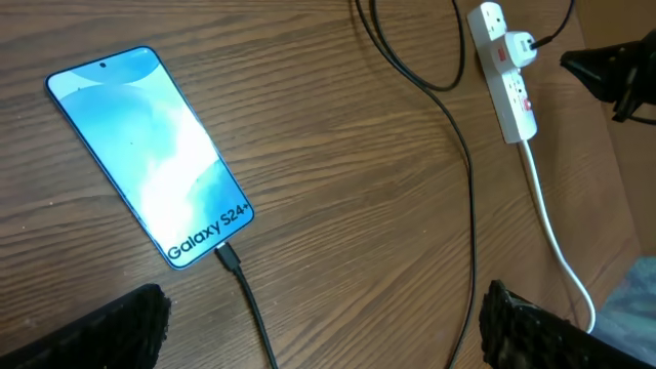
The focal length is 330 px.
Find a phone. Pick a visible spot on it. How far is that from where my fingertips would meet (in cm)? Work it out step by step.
Where the fingertips would meet: pixel (325, 303), depth ≈ 9.5 cm
Phone: pixel (149, 154), depth ≈ 24.3 cm
Ahead = object depth − fingertip depth = 24.3 − 9.5 = 14.8 cm
Right of the fingertips ≈ -13.0 cm
Down from the fingertips ≈ -5.6 cm
Total distance = √(ahead² + right² + down²) = √(14.8² + (-13.0)² + (-5.6)²) = 20.5 cm
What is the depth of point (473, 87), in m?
0.47
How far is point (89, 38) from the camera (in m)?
0.24
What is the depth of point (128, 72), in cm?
24.0
